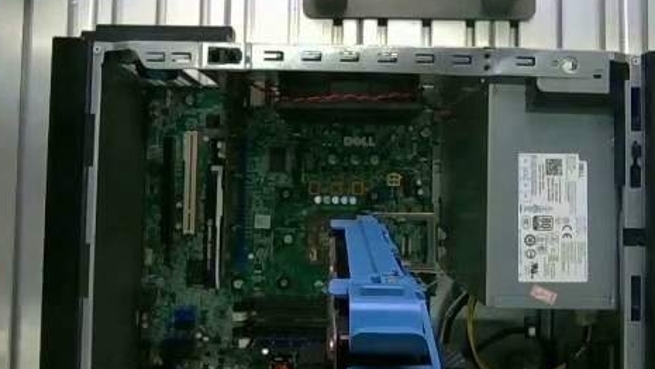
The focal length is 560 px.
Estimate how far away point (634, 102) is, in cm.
33.3
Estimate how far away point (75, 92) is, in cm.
32.3
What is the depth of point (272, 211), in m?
0.476
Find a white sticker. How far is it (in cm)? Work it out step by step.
Position in the image: (551, 179)
Opposite edges: (551, 153), (553, 281)
Size in pixels = √((553 - 551)² + (281 - 153)²) = 128 px
Actual size ≈ 7.7 cm
Depth = focal length · actual size / size in pixels = 560 · 7.7 / 128 = 33.7 cm
